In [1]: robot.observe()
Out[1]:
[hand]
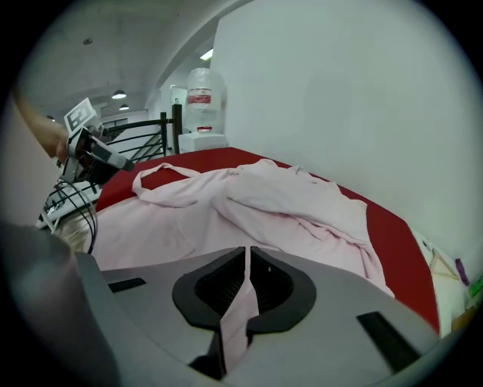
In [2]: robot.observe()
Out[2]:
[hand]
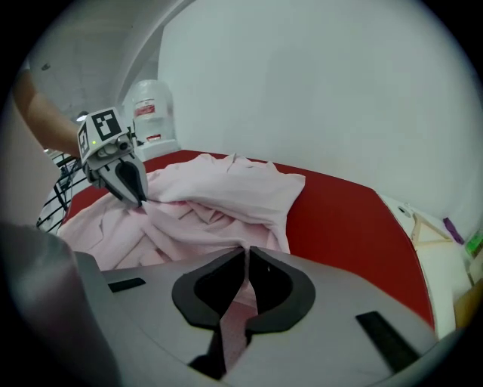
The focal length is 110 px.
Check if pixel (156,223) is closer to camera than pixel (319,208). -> yes
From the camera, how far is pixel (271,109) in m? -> I'd estimate 0.414 meters.
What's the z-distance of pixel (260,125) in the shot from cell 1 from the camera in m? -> Pixel (260,125) in the shot from cell 1 sits about 0.636 meters away.
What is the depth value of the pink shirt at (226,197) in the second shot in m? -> It's 0.210 meters away.
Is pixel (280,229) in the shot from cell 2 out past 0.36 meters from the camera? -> no
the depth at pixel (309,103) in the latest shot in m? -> 0.335 meters, roughly.
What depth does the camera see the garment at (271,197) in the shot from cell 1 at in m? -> It's roughly 0.273 meters from the lens.
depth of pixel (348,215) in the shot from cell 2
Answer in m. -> It's about 0.201 meters away.
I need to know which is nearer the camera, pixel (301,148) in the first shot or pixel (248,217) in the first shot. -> Pixel (248,217) in the first shot, I think.
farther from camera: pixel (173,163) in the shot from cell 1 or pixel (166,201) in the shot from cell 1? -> I'd go with pixel (173,163) in the shot from cell 1.
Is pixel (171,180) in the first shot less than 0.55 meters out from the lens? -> yes
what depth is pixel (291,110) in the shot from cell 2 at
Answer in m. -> It's 0.380 meters away.
